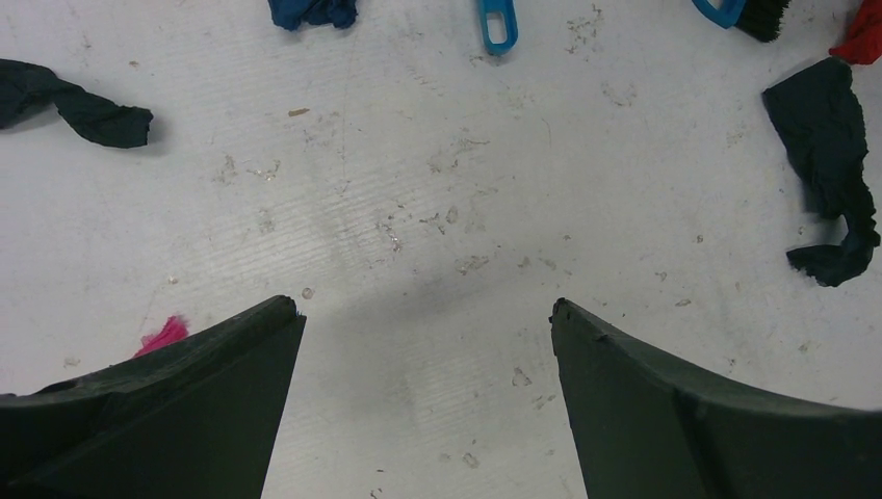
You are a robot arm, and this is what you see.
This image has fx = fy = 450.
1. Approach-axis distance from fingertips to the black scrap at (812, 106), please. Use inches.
7
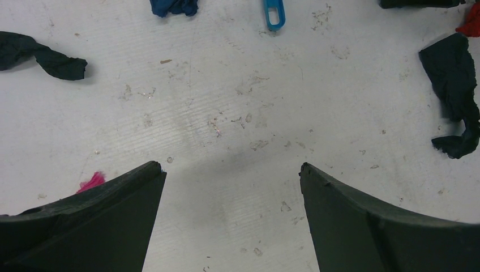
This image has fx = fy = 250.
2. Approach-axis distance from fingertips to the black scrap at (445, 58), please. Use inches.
7
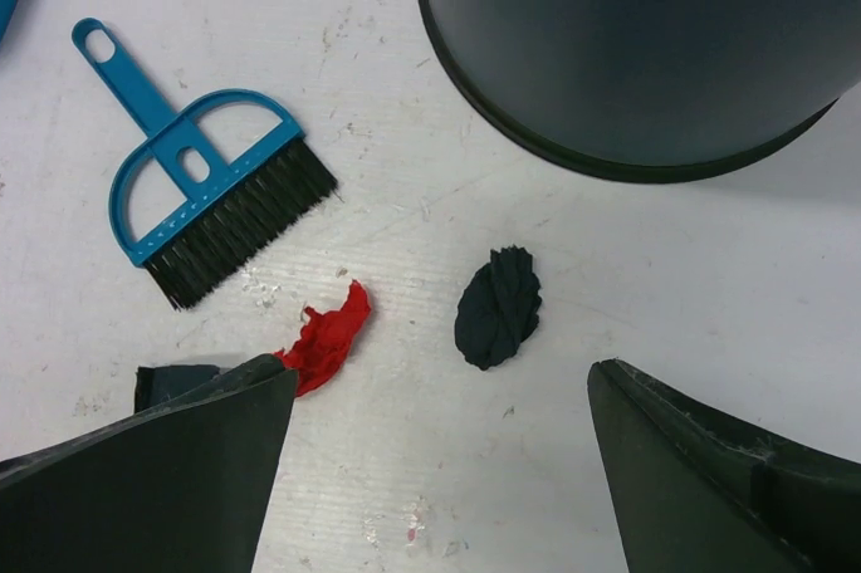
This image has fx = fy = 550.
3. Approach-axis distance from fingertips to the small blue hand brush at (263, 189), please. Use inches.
5
